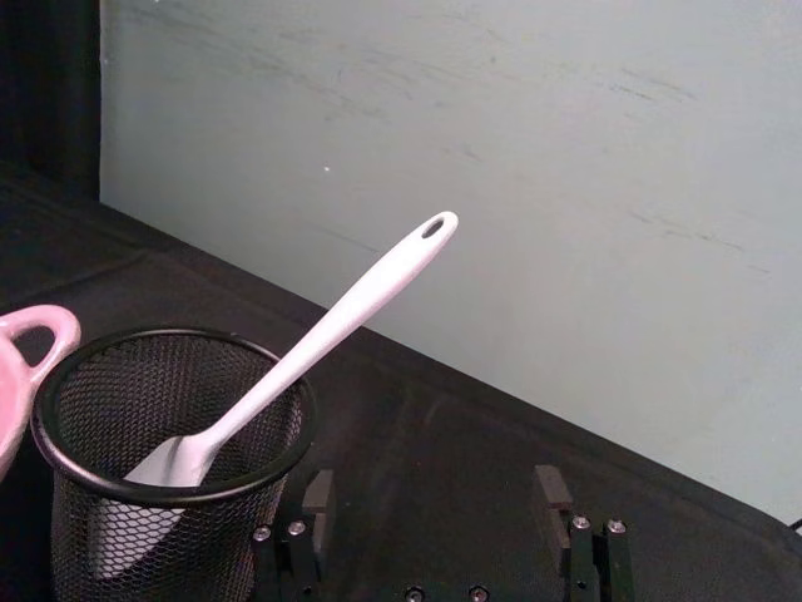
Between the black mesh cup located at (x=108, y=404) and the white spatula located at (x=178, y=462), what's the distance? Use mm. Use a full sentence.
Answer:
A string stretched from the black mesh cup located at (x=108, y=404) to the white spatula located at (x=178, y=462) would measure 34 millimeters.
